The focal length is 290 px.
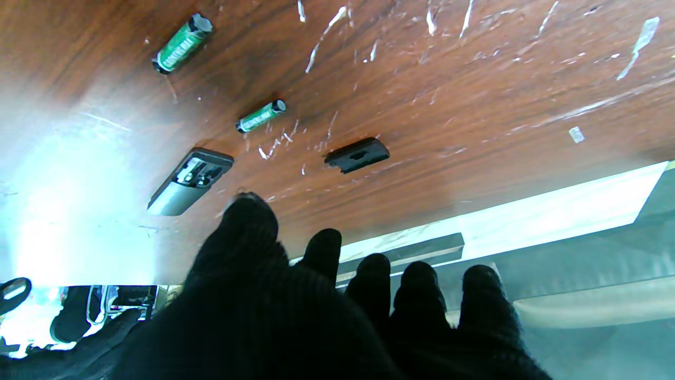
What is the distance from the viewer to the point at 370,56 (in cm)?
17.6

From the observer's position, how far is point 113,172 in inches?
10.04

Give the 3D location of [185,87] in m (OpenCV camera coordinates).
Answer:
(-0.096, -0.062, 0.180)

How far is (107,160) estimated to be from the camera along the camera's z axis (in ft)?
0.78

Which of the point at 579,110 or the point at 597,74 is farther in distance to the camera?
the point at 579,110

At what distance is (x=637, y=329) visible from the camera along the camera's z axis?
1.302 feet

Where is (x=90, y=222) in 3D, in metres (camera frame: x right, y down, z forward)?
(-0.297, 0.042, 0.339)

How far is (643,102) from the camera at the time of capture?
0.834 ft

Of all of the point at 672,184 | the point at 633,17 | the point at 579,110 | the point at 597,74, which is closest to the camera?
the point at 633,17

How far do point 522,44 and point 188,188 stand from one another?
0.29 metres

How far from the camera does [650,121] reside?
0.29 metres

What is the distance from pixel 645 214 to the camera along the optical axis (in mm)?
422

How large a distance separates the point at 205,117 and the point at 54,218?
265mm

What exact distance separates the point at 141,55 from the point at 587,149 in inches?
16.96

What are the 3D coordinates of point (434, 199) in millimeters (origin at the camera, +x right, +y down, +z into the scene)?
(135, 18, 407)

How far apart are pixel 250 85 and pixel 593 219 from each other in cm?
53.0

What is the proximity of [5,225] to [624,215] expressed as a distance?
811mm

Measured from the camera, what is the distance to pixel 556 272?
46.5cm

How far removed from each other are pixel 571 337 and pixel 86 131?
639 millimetres

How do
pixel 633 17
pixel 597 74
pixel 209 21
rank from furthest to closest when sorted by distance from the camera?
pixel 597 74 → pixel 633 17 → pixel 209 21

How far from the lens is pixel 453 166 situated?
1.061ft

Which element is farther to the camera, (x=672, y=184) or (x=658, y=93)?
(x=672, y=184)

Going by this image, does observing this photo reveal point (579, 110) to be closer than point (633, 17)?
No
